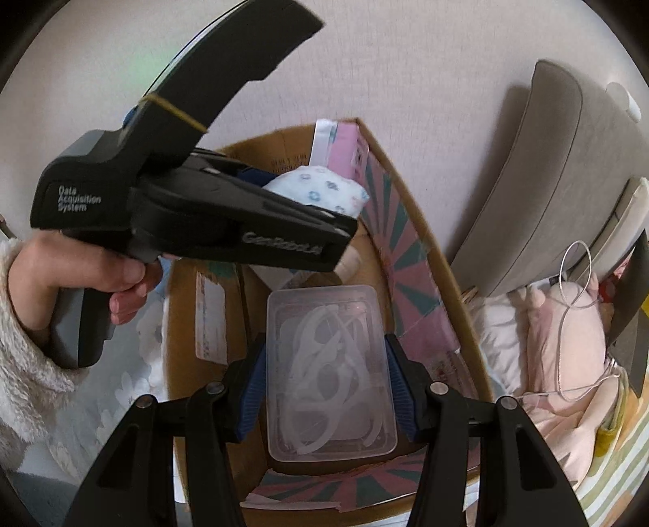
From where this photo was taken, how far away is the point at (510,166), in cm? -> 25.1
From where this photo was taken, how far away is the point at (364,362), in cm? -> 11.3
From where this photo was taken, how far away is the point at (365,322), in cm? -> 12.5
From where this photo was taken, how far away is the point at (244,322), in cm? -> 21.5
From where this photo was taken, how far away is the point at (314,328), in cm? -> 12.6
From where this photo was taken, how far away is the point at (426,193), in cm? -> 36.2
